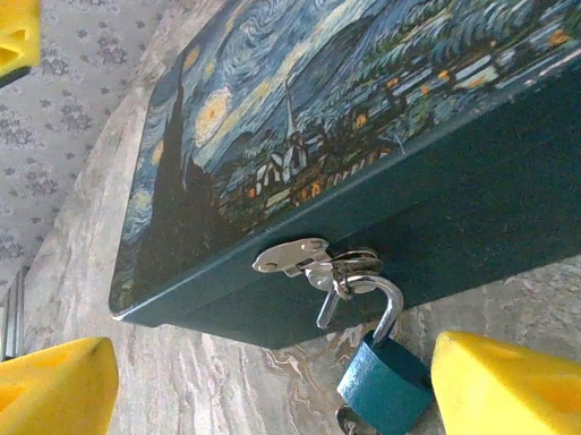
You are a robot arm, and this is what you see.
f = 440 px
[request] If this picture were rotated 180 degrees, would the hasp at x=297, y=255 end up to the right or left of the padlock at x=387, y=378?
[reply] right
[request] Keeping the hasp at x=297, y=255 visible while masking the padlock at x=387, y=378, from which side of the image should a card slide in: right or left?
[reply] right
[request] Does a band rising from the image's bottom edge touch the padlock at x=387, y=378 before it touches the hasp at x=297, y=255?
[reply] yes
